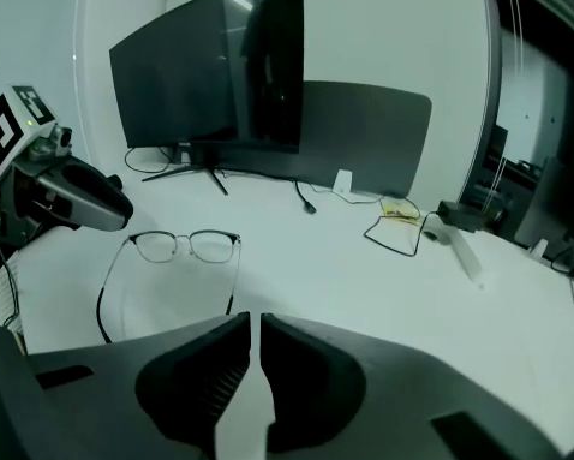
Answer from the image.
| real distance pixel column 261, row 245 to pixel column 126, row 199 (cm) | 19.3 |
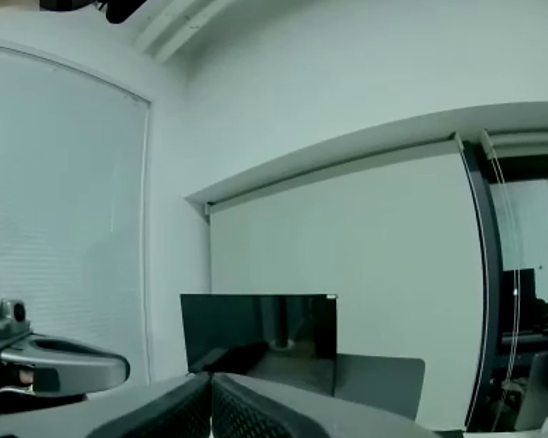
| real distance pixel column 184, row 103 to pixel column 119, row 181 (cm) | 87.3 |
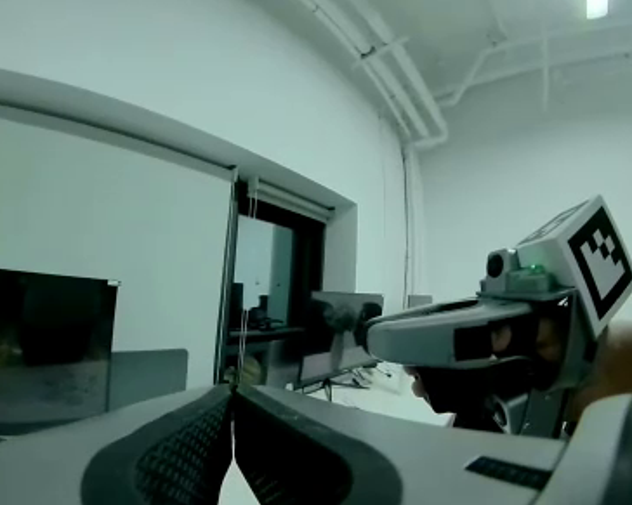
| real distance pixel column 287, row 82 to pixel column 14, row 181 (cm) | 141.4 |
